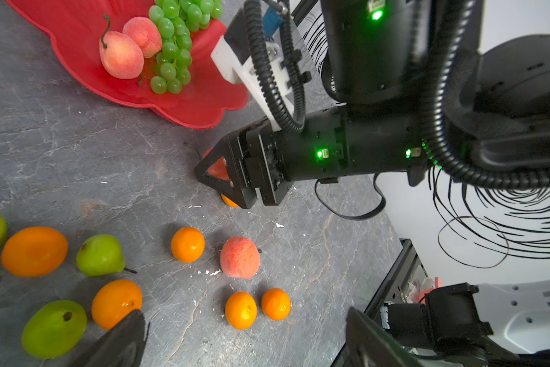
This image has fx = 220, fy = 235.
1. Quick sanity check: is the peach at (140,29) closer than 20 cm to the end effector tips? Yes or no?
No
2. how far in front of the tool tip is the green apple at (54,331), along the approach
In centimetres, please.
Around 2.0 cm to go.
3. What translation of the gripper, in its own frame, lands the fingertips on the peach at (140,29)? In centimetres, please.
It's 11.9 cm left, 13.3 cm up and 23.4 cm forward.
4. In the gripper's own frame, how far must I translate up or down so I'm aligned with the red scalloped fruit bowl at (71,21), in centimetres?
You'd move 13.8 cm up.
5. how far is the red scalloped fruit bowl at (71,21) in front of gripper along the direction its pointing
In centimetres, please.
22.0 cm forward.
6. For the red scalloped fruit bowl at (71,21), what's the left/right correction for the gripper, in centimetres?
About 18.4 cm left, I think.
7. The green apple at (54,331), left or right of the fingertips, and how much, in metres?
Around 0.117 m left.
